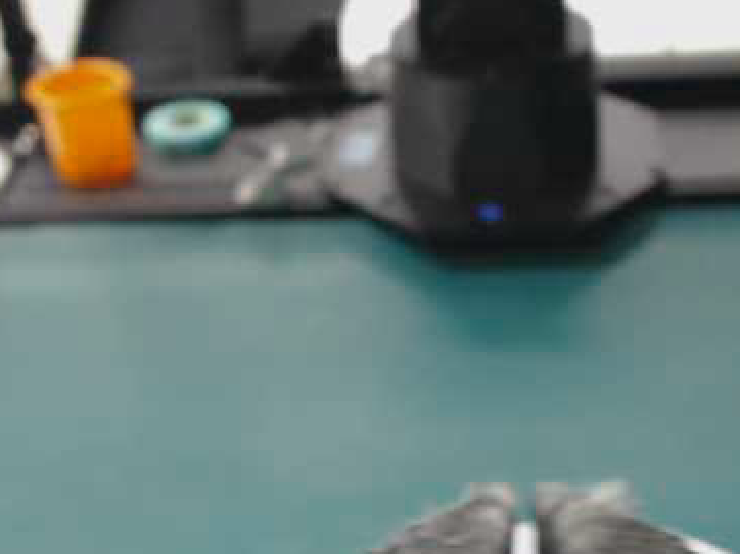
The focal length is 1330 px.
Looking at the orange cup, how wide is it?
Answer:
5.4 centimeters
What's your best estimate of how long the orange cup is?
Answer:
8.4 centimeters
